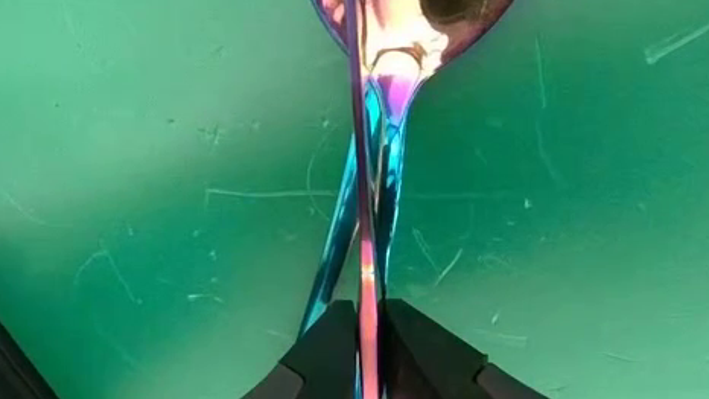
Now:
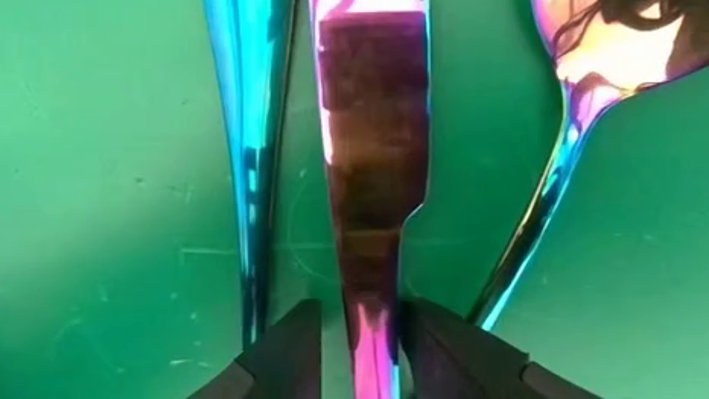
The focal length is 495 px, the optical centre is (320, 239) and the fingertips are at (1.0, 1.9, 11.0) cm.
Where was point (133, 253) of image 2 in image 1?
[161, 191]
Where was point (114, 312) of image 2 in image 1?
[139, 246]
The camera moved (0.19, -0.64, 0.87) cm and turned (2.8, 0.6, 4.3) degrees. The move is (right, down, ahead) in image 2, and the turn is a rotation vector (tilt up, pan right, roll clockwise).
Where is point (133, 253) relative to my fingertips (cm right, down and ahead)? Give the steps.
In image 1: (161, 191)
Lens distortion: small
With the camera's turn undone = (161, 191) rotated by (-2.8, -0.6, -4.3) degrees = (153, 227)
Parallax in y = 227 - 253 = -26 px
Pixels from centre = 227 - 239 = -12 px
Depth = (focal length · move down - pixels from centre · move ahead) / parallax = (495 · (-0.64) - (-12) · 0.87) / (-26) = (-316.8 - (-10.44)) / (-26) = -306.36 / (-26) = 11.8 cm
Right of the camera = (x - centre x) · depth / focal length = (133 - 320) · 11.8 / 495 = -4.5 cm
Down from the camera = (y - centre y) · depth / focal length = (253 - 239) · 11.8 / 495 = 0.3 cm
From the fingertips = (right, down, depth) - fingertips = (-4.5, 0.3, 11.8) - (1.0, 1.9, 11.0) = (-5.5, -1.6, 0.8) cm
Between the fingers? no
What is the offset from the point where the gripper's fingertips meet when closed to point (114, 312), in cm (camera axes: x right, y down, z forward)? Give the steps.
In image 1: (139, 246)
Lens distortion: small
With the camera's turn undone = (139, 246) rotated by (-2.8, -0.6, -4.3) degrees = (135, 284)
Parallax in y = 284 - 312 = -28 px
Pixels from centre = 284 - 239 = 45 px
Depth = (focal length · move down - pixels from centre · move ahead) / parallax = (495 · (-0.64) - 45 · 0.87) / (-28) = (-316.8 - 39.15) / (-28) = -355.95 / (-28) = 12.7 cm
Right of the camera = (x - centre x) · depth / focal length = (114 - 320) · 12.7 / 495 = -5.3 cm
Down from the camera = (y - centre y) · depth / focal length = (312 - 239) · 12.7 / 495 = 1.9 cm
From the fingertips = (right, down, depth) - fingertips = (-5.3, 1.9, 12.7) - (1.0, 1.9, 11.0) = (-6.3, 0.0, 1.7) cm
Between the fingers? no
